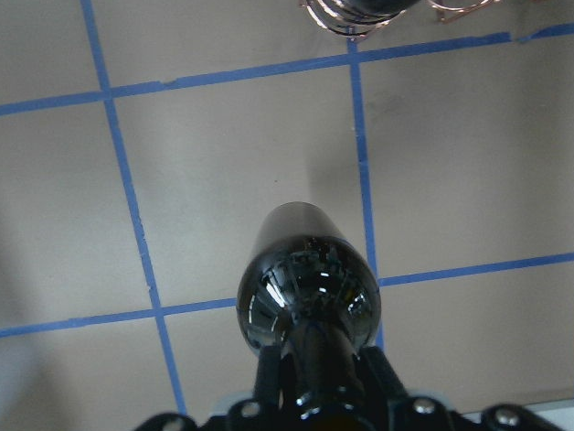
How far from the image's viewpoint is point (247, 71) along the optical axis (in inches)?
16.20

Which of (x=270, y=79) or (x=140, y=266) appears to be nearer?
(x=270, y=79)

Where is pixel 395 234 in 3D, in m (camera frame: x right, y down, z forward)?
(0.117, 0.021, 0.457)

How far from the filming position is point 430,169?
0.44m

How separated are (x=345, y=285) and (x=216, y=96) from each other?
0.927 feet

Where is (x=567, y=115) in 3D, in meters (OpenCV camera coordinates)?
(0.286, -0.102, 0.424)

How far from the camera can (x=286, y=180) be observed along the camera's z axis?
1.444 ft

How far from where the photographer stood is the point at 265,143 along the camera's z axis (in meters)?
0.43

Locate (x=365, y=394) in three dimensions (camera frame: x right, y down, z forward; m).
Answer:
(0.023, 0.052, 0.122)

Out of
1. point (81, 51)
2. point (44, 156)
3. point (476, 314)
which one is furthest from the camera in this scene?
point (476, 314)

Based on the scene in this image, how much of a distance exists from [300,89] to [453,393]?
403mm

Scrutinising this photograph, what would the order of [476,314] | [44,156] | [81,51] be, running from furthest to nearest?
[476,314] → [44,156] → [81,51]

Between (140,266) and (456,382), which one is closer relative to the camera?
(140,266)

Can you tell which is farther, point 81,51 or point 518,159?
point 518,159

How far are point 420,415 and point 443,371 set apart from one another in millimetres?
445

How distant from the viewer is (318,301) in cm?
18.9

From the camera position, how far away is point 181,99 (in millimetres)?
418

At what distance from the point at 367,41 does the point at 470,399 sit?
1.420 feet

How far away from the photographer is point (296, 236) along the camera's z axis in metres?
0.22

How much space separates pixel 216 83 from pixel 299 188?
13.3 centimetres

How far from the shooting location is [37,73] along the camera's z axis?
411mm

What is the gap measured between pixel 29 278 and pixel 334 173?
13.89 inches

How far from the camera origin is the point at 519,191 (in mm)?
445
